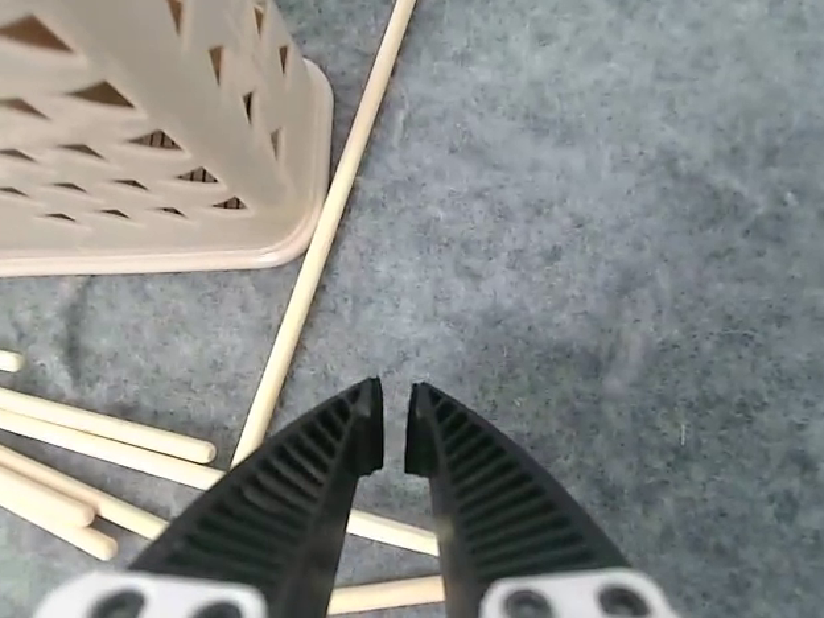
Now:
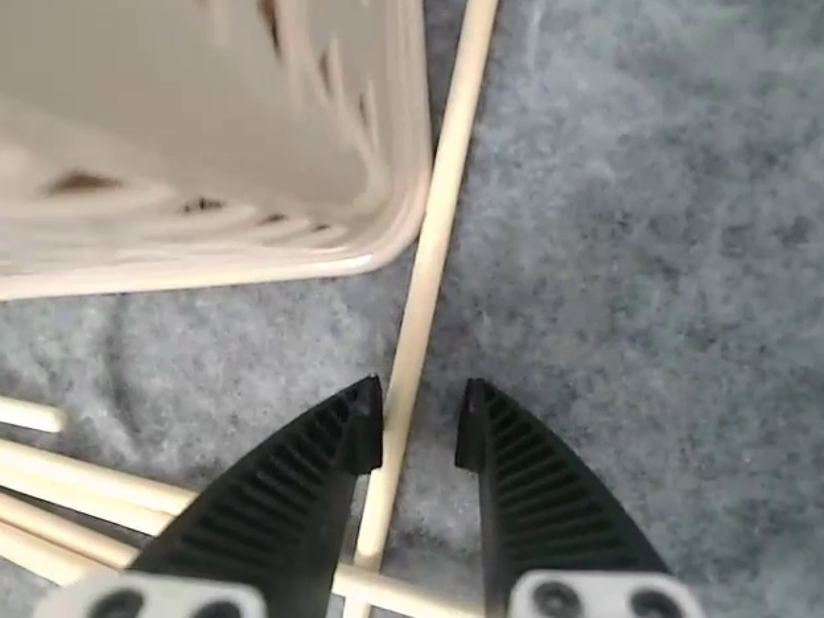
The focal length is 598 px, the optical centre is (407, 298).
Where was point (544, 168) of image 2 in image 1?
[400, 208]
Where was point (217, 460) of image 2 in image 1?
[136, 402]
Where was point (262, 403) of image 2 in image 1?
[180, 359]
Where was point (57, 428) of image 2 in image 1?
[15, 369]
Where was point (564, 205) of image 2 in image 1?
[410, 232]
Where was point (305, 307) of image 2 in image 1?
[225, 290]
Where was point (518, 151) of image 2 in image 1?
[384, 197]
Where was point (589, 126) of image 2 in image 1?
[430, 184]
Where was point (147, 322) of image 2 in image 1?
[105, 298]
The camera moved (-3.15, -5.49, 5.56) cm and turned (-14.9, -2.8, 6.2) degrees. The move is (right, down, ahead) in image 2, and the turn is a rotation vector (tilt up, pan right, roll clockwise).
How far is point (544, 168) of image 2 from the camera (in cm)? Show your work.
In image 1: (400, 208)
Lens distortion: small
Without the rotation = (400, 208) rotated by (14.9, 2.8, -6.2) degrees = (411, 39)
Parallax in x = 411 - 544 = -133 px
Pixels from centre = 411 - 407 = 4 px
Depth = (focal length · move right - pixels from centre · move ahead) / parallax = (598 · (-3.15) - 4 · 5.56) / (-133) = (-1883.7 - 22.24) / (-133) = -1905.94 / (-133) = 14.3 cm
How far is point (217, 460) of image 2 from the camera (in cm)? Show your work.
In image 1: (136, 402)
Lens distortion: small
Without the rotation = (136, 402) rotated by (14.9, 2.8, -6.2) degrees = (179, 271)
Parallax in y = 271 - 460 = -189 px
Pixels from centre = 271 - 298 = -27 px
Depth = (focal length · move down - pixels from centre · move ahead) / parallax = (598 · (-5.49) - (-27) · 5.56) / (-189) = (-3283.02 - (-150.12)) / (-189) = -3132.9 / (-189) = 16.6 cm
